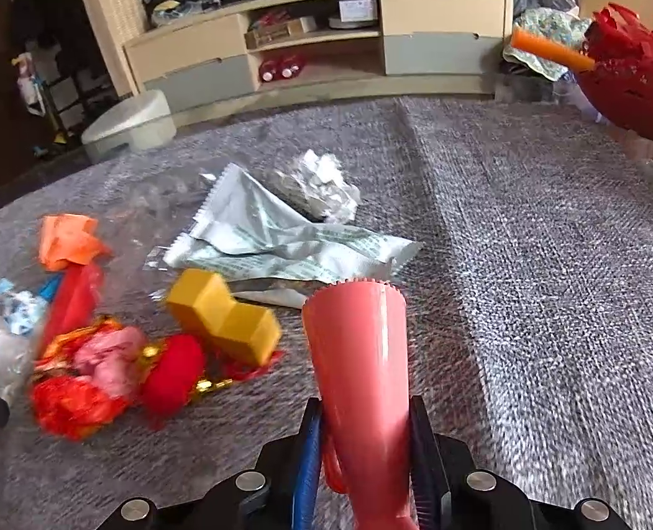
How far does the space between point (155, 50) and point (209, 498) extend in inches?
64.70

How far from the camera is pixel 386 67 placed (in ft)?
4.302

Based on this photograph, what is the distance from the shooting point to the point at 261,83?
145.0 cm

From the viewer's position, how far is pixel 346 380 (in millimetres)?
110

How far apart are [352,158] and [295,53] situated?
144.8 cm

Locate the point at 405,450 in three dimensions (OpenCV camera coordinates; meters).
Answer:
(0.022, 0.052, 0.098)

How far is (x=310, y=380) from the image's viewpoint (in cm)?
16.1

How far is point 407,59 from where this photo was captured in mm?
1279

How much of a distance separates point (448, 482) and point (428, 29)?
4.868ft

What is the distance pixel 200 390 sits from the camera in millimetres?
158

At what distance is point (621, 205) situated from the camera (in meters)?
0.218

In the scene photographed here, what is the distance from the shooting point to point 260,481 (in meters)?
0.074

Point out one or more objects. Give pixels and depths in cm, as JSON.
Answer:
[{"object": "pink plastic cup", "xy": [368, 380], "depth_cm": 10.8}, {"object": "silver wrapper", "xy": [287, 238], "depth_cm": 21.0}, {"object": "yellow block", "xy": [220, 313], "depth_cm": 16.3}]

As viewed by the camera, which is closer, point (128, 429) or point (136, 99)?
point (128, 429)

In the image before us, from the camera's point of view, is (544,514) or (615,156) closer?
(544,514)

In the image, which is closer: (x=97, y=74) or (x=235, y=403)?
(x=235, y=403)

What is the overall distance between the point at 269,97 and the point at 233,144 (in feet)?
0.406

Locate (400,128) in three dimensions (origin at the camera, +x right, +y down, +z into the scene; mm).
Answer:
(62, -121, 316)
